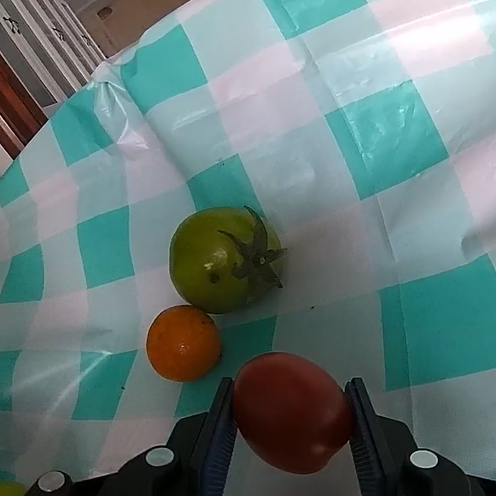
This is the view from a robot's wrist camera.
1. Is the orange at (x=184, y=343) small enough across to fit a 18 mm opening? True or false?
false
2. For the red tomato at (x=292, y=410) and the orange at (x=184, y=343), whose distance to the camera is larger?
the orange
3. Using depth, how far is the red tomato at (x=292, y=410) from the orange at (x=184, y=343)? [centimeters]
around 9.5 cm
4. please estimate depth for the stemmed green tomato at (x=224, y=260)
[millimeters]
around 180 mm
